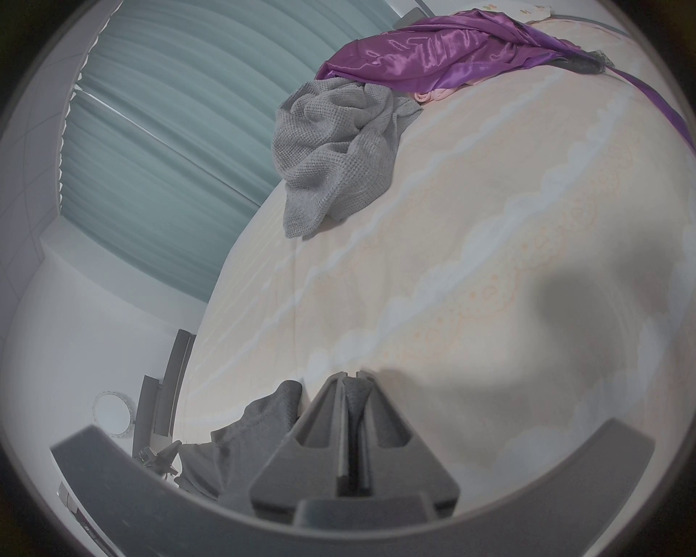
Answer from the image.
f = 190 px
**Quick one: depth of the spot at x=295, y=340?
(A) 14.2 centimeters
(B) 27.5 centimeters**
(A) 14.2 centimeters

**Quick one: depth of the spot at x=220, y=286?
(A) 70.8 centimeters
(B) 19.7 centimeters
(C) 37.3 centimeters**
(A) 70.8 centimeters

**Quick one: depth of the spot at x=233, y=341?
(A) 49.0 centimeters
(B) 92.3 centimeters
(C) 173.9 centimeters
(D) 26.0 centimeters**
(D) 26.0 centimeters

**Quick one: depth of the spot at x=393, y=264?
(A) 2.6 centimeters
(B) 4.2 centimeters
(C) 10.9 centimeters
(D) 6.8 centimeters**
(C) 10.9 centimeters

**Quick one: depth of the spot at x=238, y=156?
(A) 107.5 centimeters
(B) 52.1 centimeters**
(A) 107.5 centimeters

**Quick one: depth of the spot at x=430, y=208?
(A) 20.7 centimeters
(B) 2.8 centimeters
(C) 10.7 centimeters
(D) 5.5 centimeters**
(C) 10.7 centimeters

